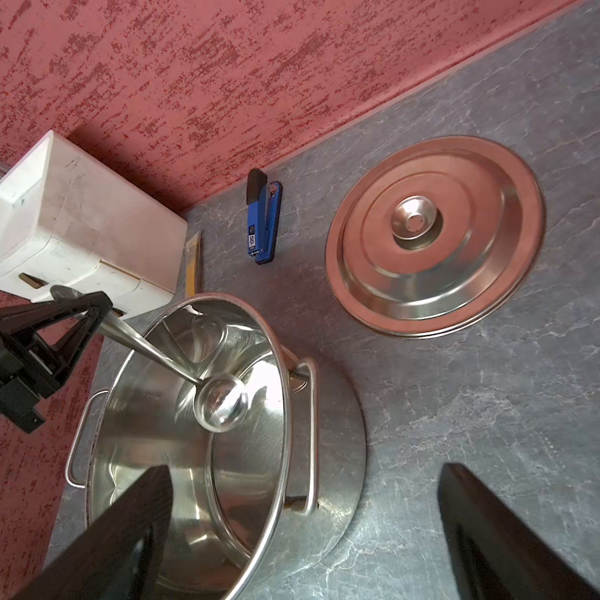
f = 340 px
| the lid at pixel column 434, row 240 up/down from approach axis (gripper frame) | 3.8cm down. |
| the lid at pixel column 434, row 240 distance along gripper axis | 32.0cm. |
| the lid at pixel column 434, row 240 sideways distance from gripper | 15.5cm right. |
